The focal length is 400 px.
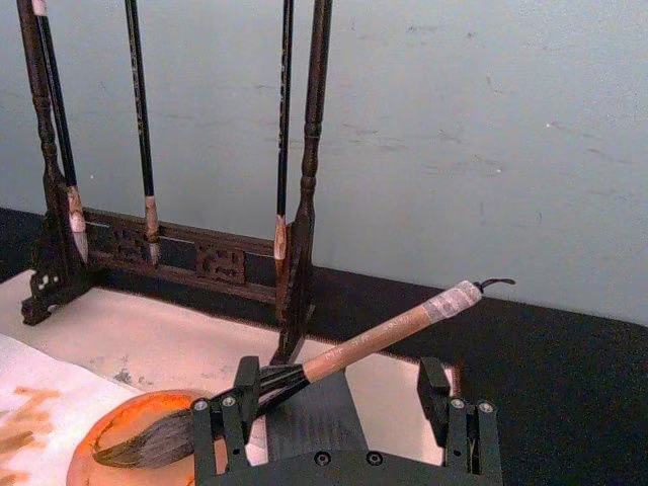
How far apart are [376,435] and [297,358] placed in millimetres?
102

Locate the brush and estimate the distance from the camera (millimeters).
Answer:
(375, 339), 238 millimeters

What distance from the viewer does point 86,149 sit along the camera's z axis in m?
0.57

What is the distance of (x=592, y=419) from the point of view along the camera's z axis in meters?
0.32

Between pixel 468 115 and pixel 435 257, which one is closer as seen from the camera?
pixel 468 115

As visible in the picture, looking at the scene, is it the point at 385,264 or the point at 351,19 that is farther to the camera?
the point at 385,264

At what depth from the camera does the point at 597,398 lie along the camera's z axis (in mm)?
343

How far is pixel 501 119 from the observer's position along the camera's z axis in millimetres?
416

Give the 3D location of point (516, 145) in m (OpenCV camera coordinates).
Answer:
(0.207, -0.104, 0.421)

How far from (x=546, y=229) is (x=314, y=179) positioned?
0.29m

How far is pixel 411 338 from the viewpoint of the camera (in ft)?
1.33

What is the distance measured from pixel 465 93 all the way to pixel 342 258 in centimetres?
24.4

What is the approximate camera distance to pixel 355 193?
490 mm

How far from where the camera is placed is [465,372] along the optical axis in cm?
36.4

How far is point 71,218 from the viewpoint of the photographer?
36.7 centimetres

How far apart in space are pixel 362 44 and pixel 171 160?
294mm

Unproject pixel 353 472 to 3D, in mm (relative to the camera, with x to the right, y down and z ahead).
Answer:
(8, 59, 101)

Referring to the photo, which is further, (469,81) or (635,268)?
(635,268)
